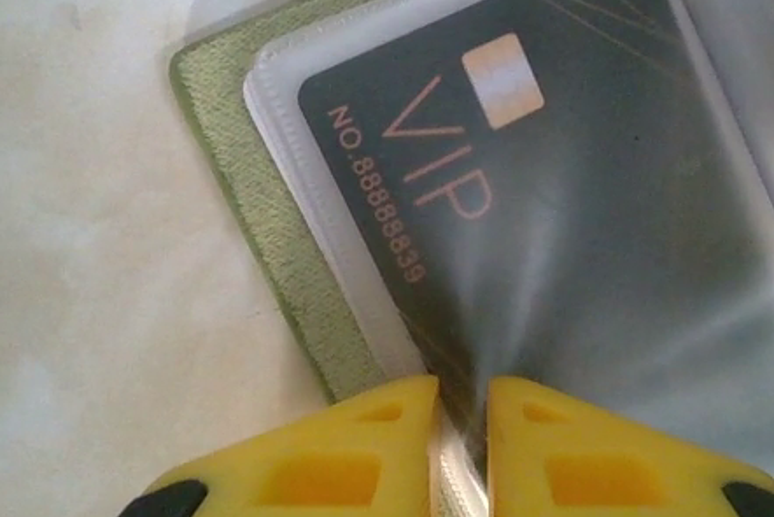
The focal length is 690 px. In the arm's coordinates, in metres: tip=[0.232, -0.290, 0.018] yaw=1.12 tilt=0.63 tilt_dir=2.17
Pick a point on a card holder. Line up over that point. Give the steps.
Card holder: pixel (233, 155)
Spot straight below the gripper: (463, 411)
Offset right in the image ≈ -0.030 m
Offset up in the image ≈ 0.035 m
Image right, in the arm's axes = (cos(yaw), sin(yaw)) = (cos(1.12), sin(1.12)) = (0.436, 0.900)
Image up, in the arm's axes = (-sin(yaw), cos(yaw)) = (-0.900, 0.436)
Move = offset right × image right + offset up × image up = -0.030 × (0.436, 0.900) + 0.035 × (-0.900, 0.436) = (-0.045, -0.012) m
Target = tip + move = (0.232, -0.290) + (-0.045, -0.012) = (0.187, -0.302) m
Length of the move = √((-0.045)² + (-0.012)²) = 0.047 m
Lined up already (within 0.02 m)? 0.047 ≥ 0.02, so no
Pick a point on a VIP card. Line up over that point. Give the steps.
VIP card: pixel (575, 190)
Spot straight below the gripper: (463, 411)
Offset right in the image ≈ 0.015 m
Offset up in the image ≈ 0.031 m
Image right, in the arm's axes = (cos(yaw), sin(yaw)) = (cos(1.12), sin(1.12)) = (0.436, 0.900)
Image up, in the arm's axes = (-sin(yaw), cos(yaw)) = (-0.900, 0.436)
Move = offset right × image right + offset up × image up = 0.015 × (0.436, 0.900) + 0.031 × (-0.900, 0.436) = (-0.021, 0.027) m
Target = tip + move = (0.232, -0.290) + (-0.021, 0.027) = (0.211, -0.263) m
Length of the move = √((-0.021)² + 0.027²) = 0.034 m
Lined up already (within 0.02 m)? 0.034 ≥ 0.02, so no
